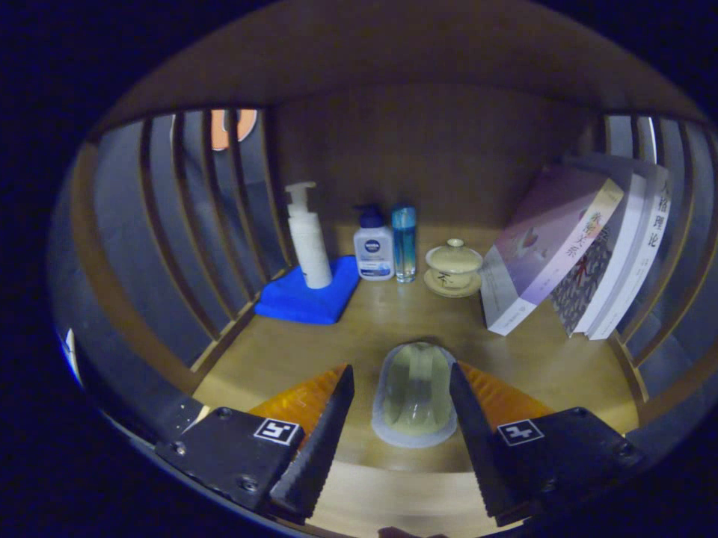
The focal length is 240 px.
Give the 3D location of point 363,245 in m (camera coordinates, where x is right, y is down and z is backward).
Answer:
(0.006, -0.040, -0.354)

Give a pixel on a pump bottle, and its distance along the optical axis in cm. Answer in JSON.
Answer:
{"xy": [310, 237], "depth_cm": 33.7}

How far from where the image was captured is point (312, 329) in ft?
1.00

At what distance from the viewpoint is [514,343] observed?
22.3 centimetres

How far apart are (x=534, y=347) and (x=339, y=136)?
1.375ft

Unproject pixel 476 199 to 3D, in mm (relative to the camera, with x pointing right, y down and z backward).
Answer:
(163, -117, -302)

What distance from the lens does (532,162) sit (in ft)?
0.77

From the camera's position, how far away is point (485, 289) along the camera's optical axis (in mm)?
294

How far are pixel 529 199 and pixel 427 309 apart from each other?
229 millimetres

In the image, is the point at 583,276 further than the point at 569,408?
Yes

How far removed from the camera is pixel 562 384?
15.2 cm

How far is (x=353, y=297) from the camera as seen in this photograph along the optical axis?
35.8 centimetres

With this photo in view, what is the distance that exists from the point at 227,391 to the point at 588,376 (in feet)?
1.36

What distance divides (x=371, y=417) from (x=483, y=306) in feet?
0.69

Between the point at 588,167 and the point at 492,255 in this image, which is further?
the point at 492,255

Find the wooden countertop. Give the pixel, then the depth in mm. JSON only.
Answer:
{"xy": [554, 359], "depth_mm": 184}

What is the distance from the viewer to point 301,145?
33.2 centimetres

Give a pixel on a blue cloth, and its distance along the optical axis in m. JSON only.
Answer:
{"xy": [307, 299], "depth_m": 0.329}

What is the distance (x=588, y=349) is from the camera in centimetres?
17.2

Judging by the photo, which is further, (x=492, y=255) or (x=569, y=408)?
(x=492, y=255)

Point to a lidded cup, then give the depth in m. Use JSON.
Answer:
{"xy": [453, 267], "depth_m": 0.291}
